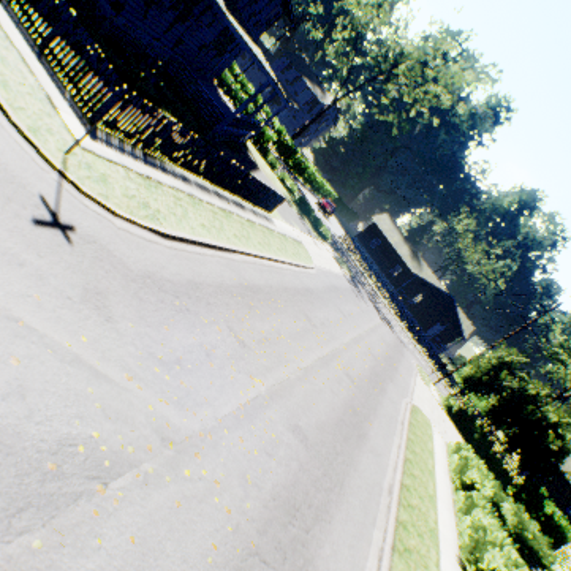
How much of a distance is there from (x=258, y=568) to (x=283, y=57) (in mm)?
84773

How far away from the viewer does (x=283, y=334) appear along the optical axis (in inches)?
604

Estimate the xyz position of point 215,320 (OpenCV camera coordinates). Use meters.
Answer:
(-1.60, 0.82, 11.48)

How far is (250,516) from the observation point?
7.53 metres

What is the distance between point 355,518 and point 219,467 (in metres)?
4.73

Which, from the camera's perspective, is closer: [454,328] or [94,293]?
[94,293]

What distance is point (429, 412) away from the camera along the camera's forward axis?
1211 inches

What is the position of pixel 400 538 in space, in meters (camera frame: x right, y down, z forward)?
(2.82, 6.24, 12.16)

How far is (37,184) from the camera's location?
28.2 ft

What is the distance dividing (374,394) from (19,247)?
1643 cm

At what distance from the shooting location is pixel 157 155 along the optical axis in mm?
15925

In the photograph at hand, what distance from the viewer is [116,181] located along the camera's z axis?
1154cm

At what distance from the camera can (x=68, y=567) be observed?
14.8ft

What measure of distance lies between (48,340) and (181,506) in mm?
2714

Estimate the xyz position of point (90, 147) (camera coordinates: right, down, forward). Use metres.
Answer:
(-4.42, -3.08, 11.55)

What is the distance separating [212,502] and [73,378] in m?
2.61

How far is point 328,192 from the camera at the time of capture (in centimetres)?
7874

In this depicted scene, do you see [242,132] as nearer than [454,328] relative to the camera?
Yes

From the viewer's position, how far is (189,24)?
1037 inches

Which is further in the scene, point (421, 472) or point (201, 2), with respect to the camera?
point (201, 2)

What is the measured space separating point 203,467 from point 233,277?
8.00m

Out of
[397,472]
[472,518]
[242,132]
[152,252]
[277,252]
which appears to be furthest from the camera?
[242,132]

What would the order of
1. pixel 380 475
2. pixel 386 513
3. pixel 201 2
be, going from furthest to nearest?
pixel 201 2 > pixel 380 475 > pixel 386 513
